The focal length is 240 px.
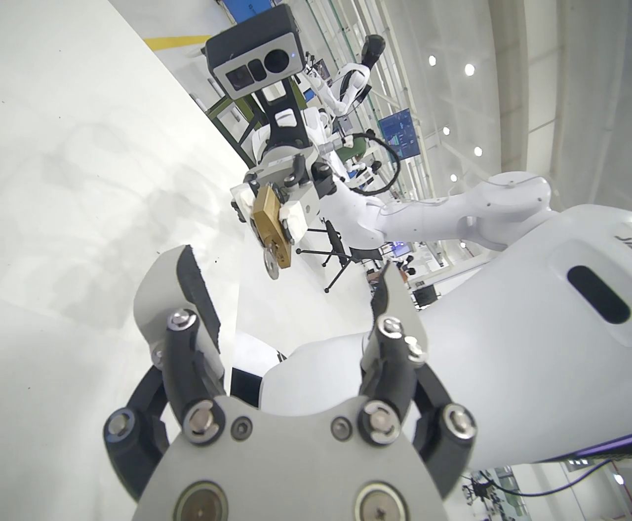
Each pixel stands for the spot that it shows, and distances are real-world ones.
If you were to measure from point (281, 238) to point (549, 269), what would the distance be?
0.32 meters

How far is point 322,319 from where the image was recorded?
2.40m

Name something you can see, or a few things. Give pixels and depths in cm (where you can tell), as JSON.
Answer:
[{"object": "key", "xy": [270, 261]}, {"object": "brass lock", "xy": [270, 217], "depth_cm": 13.5}]

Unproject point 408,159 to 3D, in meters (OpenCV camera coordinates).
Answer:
(2.430, -2.310, 5.146)

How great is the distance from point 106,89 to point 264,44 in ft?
0.98

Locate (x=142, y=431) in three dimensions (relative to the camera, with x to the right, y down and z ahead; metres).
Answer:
(-0.045, 0.049, 0.065)

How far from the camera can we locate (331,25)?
424.8 centimetres

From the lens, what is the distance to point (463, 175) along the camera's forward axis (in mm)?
5027

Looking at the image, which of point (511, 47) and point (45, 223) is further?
point (511, 47)

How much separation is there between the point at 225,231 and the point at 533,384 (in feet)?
1.50

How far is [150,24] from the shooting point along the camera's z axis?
1770mm

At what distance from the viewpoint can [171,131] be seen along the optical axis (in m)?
0.40

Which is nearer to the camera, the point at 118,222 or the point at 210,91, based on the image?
the point at 118,222

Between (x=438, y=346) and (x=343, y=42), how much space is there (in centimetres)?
615.0

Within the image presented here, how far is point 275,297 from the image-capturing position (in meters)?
1.76

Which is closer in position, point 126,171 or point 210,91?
point 126,171

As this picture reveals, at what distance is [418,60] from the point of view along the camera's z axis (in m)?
4.13

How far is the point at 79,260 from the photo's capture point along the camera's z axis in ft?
0.65
